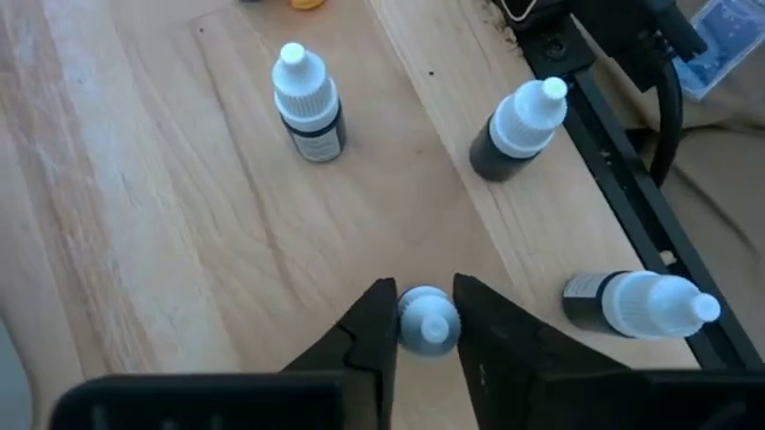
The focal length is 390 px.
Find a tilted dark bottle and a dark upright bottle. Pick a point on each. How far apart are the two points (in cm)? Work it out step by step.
Tilted dark bottle: at (519, 123), depth ≈ 9.9 cm
Dark upright bottle: at (308, 102), depth ≈ 10.0 cm
Difference across the image ≈ 5.4 cm
Depth difference = 10.0 − 9.9 = 0.1 cm
Distance = √(difference across the image² + depth difference²) = √(5.4² + 0.1²) = 5.4 cm
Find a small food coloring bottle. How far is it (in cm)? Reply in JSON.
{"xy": [427, 323], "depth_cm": 8.7}
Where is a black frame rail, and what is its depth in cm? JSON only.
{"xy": [622, 142], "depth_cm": 13.5}
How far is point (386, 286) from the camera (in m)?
0.097
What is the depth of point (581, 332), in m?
0.125
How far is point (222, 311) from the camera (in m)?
0.124
